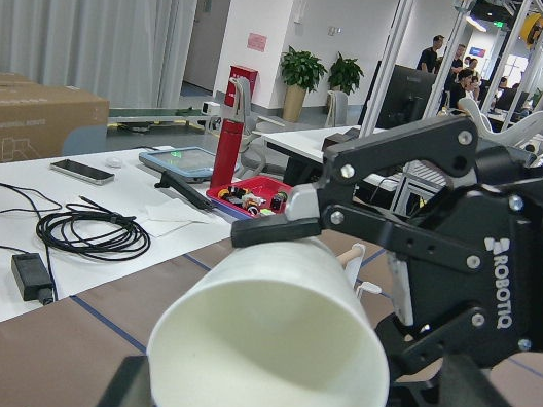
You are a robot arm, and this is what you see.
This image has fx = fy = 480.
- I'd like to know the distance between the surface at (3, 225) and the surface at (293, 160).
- 148.7 centimeters
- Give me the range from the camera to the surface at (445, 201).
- 20.5 centimeters or so.
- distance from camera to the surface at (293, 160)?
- About 228.7 centimeters.
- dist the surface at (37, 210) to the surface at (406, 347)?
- Straight line: 104.3 centimeters.
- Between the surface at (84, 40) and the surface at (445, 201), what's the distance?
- Somewhere around 413.3 centimeters.
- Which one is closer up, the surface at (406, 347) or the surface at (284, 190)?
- That's the surface at (406, 347).
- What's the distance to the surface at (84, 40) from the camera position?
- About 379.2 centimeters from the camera.
